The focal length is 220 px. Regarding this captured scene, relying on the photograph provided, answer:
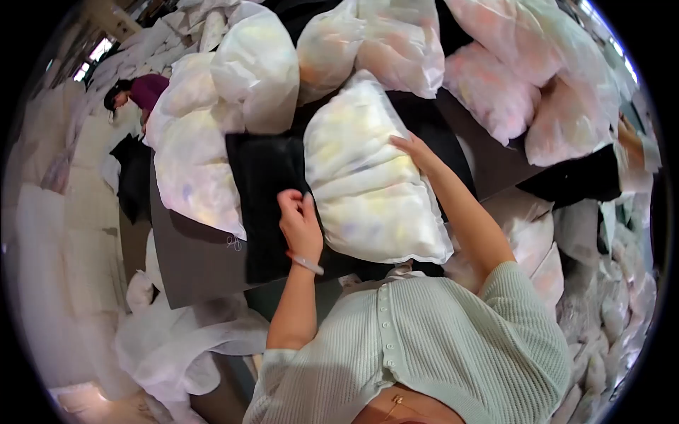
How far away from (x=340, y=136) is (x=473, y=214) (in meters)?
0.26

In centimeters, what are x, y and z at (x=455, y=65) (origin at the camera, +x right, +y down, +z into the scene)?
(33.0, -43.2, 41.7)

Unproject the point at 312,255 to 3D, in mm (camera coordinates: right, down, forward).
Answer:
(-37, 52, 336)

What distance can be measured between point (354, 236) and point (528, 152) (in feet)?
2.01

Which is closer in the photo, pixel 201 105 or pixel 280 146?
pixel 280 146

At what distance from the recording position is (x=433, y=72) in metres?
0.36

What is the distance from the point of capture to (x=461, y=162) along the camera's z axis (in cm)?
50.4

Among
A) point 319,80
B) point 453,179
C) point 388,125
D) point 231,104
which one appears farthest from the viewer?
point 319,80

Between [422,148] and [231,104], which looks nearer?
[422,148]

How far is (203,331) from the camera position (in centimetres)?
102.3

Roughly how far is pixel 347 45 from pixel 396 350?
531 mm

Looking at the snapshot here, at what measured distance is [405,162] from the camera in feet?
1.17

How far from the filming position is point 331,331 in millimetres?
298

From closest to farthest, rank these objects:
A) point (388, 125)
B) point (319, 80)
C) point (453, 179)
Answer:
point (453, 179)
point (388, 125)
point (319, 80)

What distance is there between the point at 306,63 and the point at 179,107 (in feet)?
1.36

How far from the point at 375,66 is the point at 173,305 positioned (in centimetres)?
103.6

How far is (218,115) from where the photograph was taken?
0.43 meters

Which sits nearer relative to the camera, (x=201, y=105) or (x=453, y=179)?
(x=453, y=179)

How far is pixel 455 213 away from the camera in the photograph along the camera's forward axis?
333mm

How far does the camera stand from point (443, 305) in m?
0.26

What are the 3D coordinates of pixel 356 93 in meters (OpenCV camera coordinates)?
(0.039, -0.254, 0.377)

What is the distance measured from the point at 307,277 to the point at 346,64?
0.47 meters

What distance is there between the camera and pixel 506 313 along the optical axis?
0.18 m
